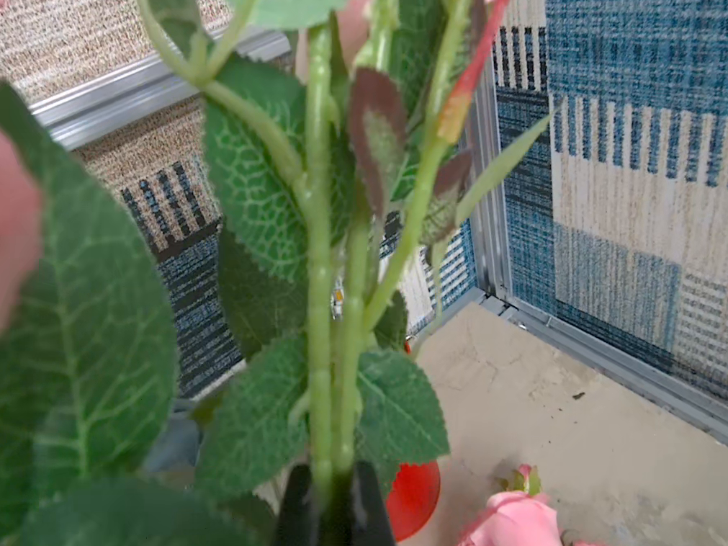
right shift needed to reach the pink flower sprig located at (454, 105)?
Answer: Yes
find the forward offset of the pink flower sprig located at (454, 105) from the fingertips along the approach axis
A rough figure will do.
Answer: 1 in
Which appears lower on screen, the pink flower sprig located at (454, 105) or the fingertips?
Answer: The fingertips
